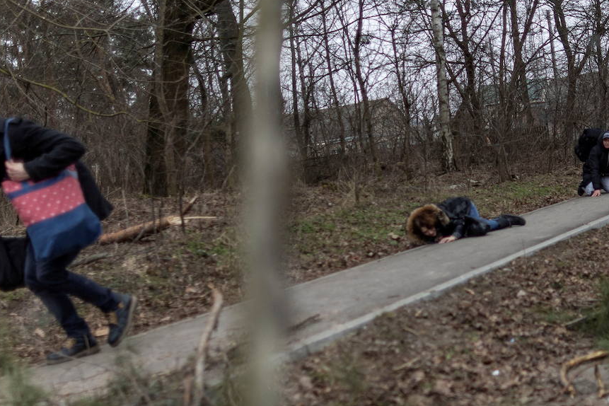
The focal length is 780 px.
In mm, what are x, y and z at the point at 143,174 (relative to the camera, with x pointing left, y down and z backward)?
(2425, -435, -12046)

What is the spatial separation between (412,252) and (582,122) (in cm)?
1191

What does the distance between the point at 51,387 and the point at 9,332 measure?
2151 millimetres

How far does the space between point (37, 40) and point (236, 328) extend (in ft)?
28.9

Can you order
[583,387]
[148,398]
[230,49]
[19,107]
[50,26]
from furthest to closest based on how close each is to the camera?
[19,107] > [50,26] > [230,49] > [583,387] > [148,398]

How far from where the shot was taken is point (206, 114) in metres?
10.9

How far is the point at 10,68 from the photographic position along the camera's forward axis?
10.2 meters

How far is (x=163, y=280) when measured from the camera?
319 inches

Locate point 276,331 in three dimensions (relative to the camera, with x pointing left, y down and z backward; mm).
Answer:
(70, 332, -2039)

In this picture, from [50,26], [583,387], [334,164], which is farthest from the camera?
[334,164]

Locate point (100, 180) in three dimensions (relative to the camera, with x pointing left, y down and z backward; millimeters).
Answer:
(3457, -392, -13534)

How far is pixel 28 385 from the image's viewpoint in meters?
3.91

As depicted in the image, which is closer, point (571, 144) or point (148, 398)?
point (148, 398)

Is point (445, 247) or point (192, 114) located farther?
point (192, 114)

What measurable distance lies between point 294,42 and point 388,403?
396 inches

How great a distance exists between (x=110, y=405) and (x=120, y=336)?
5.57 feet

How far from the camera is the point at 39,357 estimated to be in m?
6.23

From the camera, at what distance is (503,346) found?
5.24 m

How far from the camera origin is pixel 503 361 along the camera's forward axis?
4.97 meters

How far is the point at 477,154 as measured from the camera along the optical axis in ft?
59.1

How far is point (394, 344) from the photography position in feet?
16.4

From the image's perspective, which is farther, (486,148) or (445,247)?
(486,148)

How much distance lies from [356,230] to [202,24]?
382 centimetres
